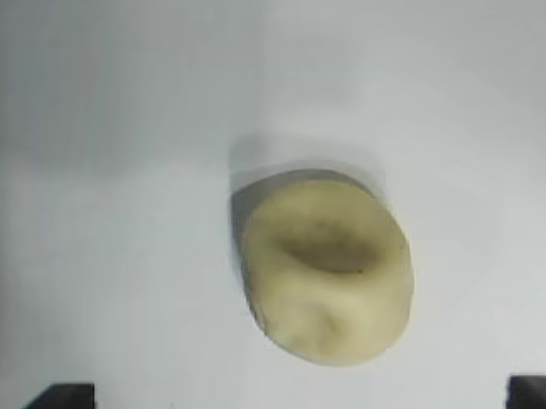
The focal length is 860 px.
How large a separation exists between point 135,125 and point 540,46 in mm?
134

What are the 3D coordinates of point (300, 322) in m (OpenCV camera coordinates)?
(0.008, 0.035, 0.252)

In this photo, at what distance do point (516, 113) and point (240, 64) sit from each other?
3.58 inches

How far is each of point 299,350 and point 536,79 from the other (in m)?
0.11

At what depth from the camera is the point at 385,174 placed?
0.28 meters

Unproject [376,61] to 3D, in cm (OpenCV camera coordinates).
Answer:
(3.4, -4.6, 28.0)

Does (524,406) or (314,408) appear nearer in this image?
(524,406)

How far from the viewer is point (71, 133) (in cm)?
29.6

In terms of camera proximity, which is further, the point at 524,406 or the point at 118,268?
the point at 118,268

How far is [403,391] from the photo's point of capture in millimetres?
293

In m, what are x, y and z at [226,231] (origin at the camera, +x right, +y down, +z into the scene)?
(-0.016, 0.009, 0.293)

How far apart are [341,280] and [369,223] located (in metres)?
0.03

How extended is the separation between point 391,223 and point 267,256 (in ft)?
0.13

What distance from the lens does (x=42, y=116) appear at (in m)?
0.30

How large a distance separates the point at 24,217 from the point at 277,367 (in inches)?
4.02

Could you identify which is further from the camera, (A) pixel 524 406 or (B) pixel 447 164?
(B) pixel 447 164

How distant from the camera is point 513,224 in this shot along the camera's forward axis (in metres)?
0.28

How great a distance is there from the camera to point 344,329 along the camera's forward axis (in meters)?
0.25

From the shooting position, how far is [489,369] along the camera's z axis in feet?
0.95

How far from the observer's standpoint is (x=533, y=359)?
0.29 metres

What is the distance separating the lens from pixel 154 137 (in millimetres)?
292
